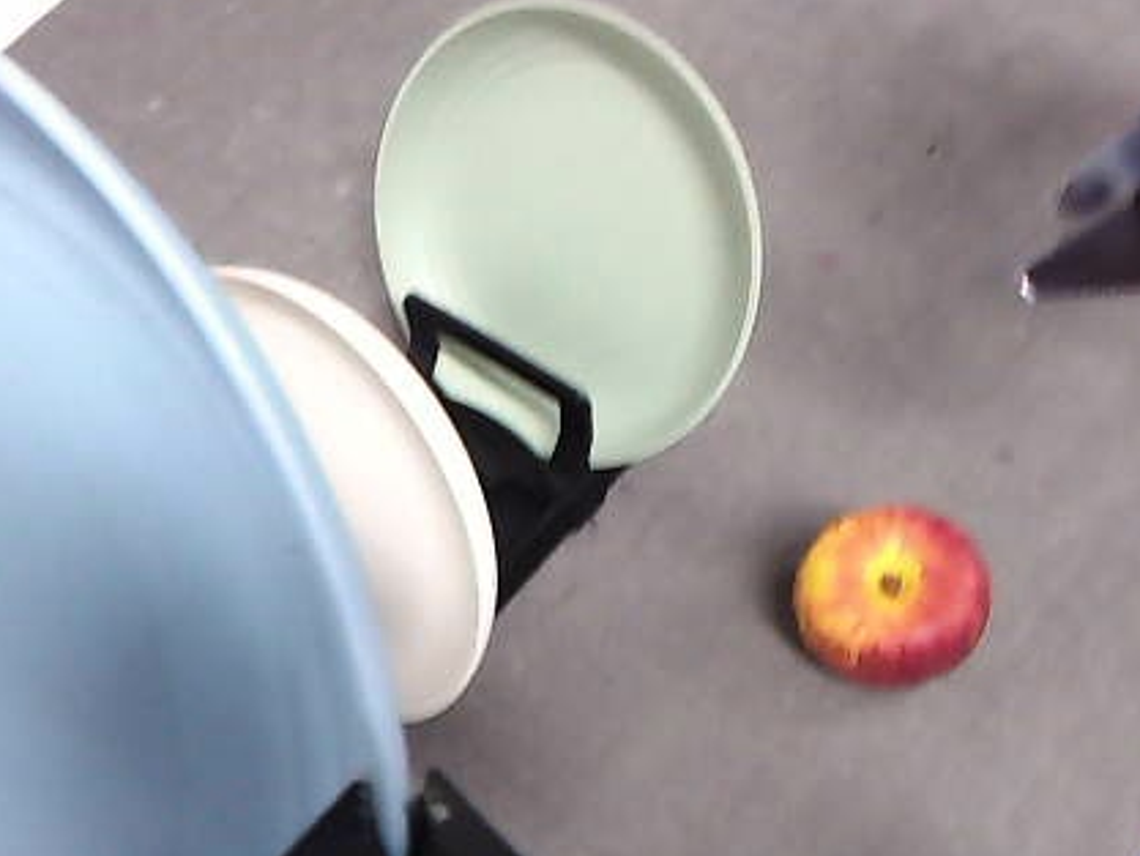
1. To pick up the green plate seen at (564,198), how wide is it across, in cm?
Something like 19.0 centimeters.
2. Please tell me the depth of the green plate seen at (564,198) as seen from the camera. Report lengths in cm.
54.7 centimeters from the camera.
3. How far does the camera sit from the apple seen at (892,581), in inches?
Somewhere near 19.0 inches.
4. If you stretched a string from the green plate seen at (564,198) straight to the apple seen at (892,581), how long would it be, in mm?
They're about 215 millimeters apart.
